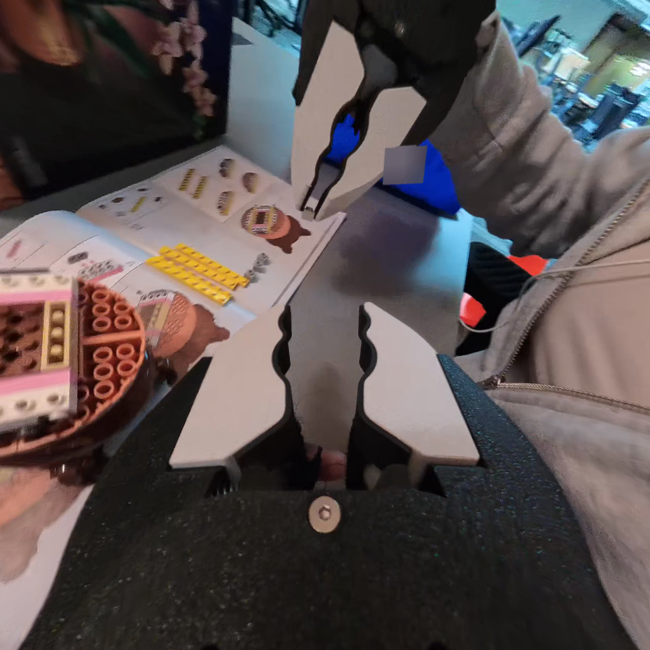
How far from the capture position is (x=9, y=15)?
5.87 inches

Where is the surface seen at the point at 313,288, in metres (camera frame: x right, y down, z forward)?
(-0.011, -0.035, 0.262)

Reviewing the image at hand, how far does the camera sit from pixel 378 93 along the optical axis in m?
0.156

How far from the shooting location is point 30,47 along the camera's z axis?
0.162 m

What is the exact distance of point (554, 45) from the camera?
388.3cm

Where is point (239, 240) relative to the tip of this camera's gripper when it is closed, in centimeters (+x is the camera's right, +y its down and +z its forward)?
(-8.2, -7.2, 11.7)

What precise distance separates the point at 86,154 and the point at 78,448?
0.233m

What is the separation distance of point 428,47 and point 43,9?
0.222 meters

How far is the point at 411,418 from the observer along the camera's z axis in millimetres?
71

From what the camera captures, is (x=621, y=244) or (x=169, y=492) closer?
(x=169, y=492)

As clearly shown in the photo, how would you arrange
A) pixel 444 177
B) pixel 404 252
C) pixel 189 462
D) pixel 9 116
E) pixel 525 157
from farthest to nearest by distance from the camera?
pixel 444 177 > pixel 404 252 > pixel 525 157 > pixel 9 116 > pixel 189 462

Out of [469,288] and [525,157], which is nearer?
[525,157]

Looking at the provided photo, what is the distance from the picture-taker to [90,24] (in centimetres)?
17.9

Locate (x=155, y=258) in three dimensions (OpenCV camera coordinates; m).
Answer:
(-0.129, -0.050, 0.207)

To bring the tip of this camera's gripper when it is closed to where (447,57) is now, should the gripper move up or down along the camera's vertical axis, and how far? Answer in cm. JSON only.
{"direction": "up", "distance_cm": 13.6}

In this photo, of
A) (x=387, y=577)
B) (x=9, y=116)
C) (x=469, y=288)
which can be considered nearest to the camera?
(x=387, y=577)

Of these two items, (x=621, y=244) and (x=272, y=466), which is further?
(x=621, y=244)

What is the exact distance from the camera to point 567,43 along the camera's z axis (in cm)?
384.7

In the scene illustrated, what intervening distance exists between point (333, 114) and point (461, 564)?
0.649ft

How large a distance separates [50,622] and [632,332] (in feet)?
0.871

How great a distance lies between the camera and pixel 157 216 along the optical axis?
0.789 feet

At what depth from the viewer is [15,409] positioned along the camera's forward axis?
0.092m

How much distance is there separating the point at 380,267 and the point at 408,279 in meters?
0.038

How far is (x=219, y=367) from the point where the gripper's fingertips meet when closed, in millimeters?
69

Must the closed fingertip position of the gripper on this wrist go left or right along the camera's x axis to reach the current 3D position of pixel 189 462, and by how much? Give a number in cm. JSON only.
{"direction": "left", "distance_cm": 3.1}

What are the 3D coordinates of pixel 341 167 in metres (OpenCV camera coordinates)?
(0.011, -0.103, 0.178)

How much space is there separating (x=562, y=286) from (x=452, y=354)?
0.105m
